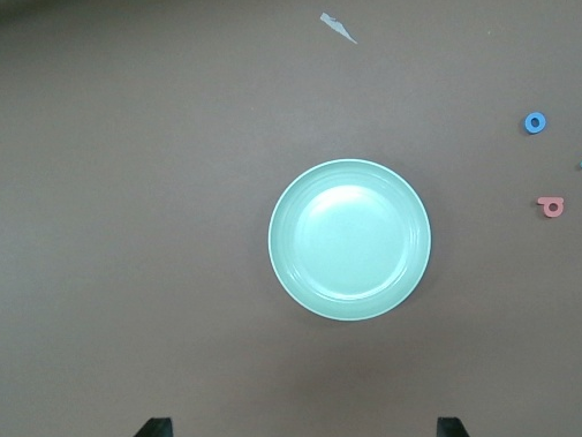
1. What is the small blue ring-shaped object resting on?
the grey surface
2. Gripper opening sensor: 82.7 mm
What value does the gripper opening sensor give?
82.7 mm
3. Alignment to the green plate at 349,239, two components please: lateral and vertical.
2.9cm right, then 5.1cm up
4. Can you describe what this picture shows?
A pale green plate sits on a plain grey-brown surface, with a small blue ring-shaped piece and a small pink piece to its right, a pale scrap above it, and two dark gripper tips at the bottom edge.
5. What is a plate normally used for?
serving or holding food
